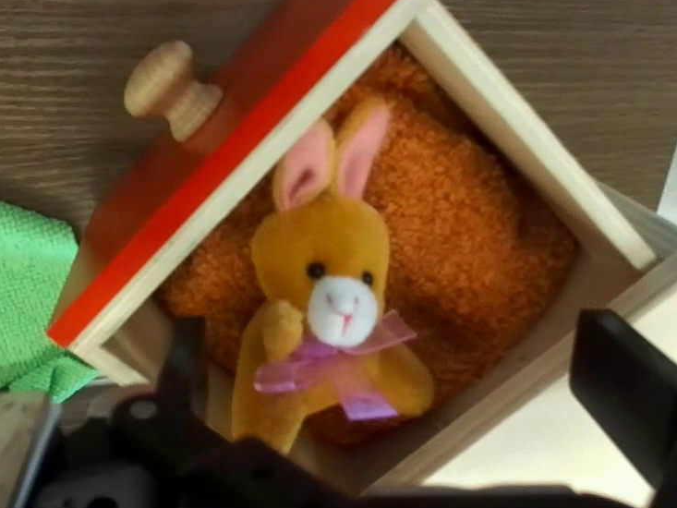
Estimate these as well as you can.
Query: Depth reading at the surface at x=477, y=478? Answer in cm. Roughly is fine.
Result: 18
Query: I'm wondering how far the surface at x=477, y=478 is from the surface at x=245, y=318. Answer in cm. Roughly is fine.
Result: 8
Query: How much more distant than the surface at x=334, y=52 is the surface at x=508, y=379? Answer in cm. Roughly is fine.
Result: 4
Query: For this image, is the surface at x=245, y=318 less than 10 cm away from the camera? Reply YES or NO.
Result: NO
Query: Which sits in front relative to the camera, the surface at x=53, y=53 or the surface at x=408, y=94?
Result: surface at x=408, y=94
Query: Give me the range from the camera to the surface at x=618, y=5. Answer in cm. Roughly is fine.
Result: 26
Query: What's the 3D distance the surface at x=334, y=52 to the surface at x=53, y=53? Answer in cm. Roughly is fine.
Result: 12
